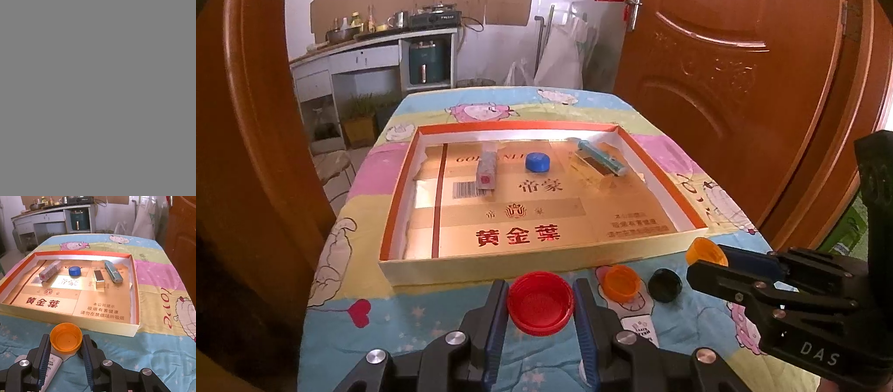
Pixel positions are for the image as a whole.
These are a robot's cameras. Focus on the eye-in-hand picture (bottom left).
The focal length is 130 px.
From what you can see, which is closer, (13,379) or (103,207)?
(13,379)

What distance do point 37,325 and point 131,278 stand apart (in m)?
0.223

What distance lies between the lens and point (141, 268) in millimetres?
355

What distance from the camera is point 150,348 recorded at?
0.593 feet

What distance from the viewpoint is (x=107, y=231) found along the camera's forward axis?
72.63 inches

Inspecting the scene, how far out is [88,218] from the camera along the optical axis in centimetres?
152.9

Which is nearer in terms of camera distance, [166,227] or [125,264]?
[125,264]

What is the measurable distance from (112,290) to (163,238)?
1.431 m

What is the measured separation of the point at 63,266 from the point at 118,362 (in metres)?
0.284

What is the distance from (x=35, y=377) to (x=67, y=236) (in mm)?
640

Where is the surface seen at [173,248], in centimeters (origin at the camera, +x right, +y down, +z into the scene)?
(56.6, -33.3, 79.9)

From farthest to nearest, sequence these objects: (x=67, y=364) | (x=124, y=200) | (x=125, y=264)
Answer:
1. (x=124, y=200)
2. (x=125, y=264)
3. (x=67, y=364)

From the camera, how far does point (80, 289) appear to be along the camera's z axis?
0.274 meters

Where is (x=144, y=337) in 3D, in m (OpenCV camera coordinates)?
(0.079, 0.067, 0.196)

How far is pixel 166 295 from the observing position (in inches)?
10.81

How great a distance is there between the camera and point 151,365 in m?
0.160

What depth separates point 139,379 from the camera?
69 mm
